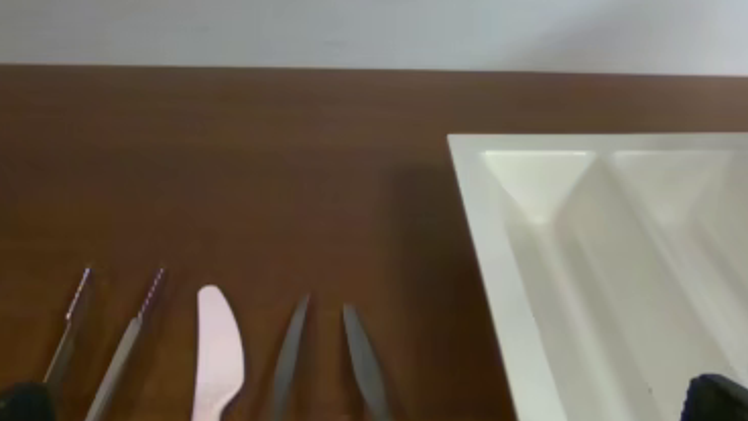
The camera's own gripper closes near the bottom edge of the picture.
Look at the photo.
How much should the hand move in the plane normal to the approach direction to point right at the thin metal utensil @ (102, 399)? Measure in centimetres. 12.3 to the left, 14.8 down
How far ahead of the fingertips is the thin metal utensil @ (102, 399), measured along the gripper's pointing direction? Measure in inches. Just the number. 6.0
